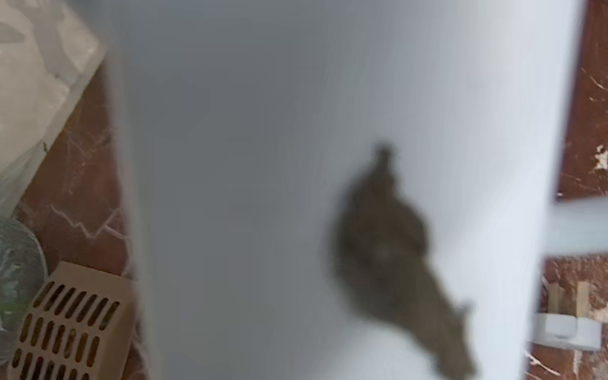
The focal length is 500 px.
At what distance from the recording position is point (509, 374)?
51 mm

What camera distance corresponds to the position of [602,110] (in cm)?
31.9

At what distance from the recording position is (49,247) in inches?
16.93

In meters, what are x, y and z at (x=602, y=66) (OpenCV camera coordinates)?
(0.200, -0.076, 0.327)

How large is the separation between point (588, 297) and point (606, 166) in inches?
3.18

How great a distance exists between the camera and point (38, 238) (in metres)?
0.436

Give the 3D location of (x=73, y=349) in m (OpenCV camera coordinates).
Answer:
(-0.167, 0.111, 0.368)

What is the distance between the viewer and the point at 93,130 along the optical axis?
1.472ft

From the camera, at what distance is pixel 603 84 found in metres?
0.324

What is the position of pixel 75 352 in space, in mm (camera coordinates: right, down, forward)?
(-165, 112, 367)

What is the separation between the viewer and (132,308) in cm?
38.0

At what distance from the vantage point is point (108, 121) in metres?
0.447

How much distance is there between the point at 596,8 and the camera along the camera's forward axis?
0.340m
